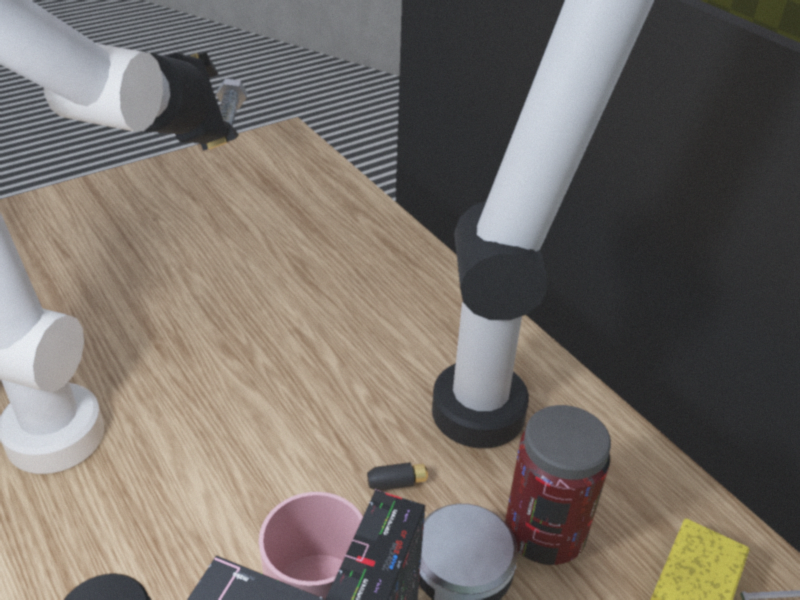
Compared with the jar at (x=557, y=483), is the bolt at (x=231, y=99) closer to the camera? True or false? false
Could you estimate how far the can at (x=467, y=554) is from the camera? 677 mm
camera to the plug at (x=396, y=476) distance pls 753 mm
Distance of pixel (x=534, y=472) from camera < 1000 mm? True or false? true
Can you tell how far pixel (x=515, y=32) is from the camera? 1101 mm
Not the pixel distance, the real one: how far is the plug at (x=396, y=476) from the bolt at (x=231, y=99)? 495 mm
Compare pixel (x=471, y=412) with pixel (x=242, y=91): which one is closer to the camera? pixel (x=471, y=412)
